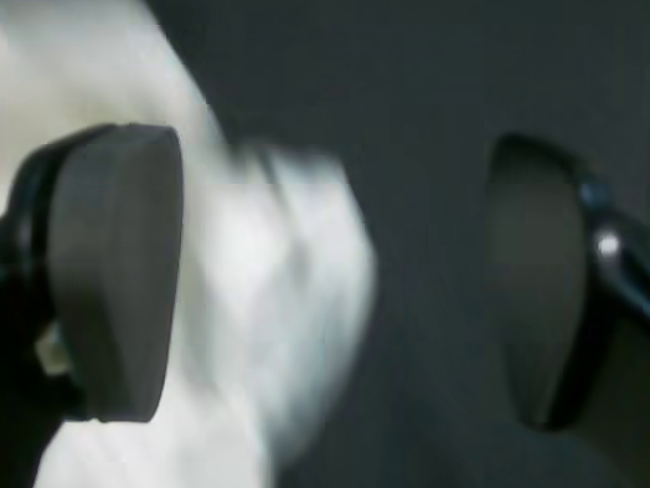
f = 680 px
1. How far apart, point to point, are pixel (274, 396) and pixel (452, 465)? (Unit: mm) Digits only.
78
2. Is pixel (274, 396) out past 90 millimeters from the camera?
Yes
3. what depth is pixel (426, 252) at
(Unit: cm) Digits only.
23.9
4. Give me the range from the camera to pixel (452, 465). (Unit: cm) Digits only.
24.8
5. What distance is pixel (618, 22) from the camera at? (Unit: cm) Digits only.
28.1
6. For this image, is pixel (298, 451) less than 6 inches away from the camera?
No
